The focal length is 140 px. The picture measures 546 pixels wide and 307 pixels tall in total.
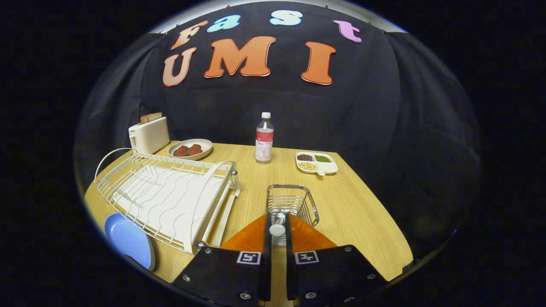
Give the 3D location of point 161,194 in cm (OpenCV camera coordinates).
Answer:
(-29.0, 10.2, 24.7)

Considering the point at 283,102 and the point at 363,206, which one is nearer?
the point at 363,206

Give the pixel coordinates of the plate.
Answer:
(129, 240)

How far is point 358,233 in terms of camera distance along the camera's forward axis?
0.204m

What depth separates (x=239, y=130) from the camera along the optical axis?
673 mm

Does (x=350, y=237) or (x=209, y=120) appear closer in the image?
(x=350, y=237)

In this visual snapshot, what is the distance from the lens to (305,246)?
8.2 centimetres

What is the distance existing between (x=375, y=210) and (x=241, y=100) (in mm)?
718

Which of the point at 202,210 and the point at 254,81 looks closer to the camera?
the point at 202,210

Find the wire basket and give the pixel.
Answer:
[292,204]

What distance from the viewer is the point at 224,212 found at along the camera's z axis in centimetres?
24.3

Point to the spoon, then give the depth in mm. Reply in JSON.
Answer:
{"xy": [277, 229], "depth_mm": 107}

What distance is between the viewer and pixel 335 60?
474 mm

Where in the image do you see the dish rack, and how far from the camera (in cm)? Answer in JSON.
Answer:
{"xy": [170, 196], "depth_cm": 25.3}

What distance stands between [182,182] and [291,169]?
13.45 inches

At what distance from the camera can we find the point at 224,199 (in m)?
0.287

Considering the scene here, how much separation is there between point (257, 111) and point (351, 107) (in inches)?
18.62

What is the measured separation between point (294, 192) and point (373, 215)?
8.64 inches

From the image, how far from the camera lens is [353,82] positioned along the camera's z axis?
20.61 inches

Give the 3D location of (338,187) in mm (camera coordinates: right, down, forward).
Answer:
(182, 97, 377)

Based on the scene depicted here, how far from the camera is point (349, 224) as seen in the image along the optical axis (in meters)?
0.233
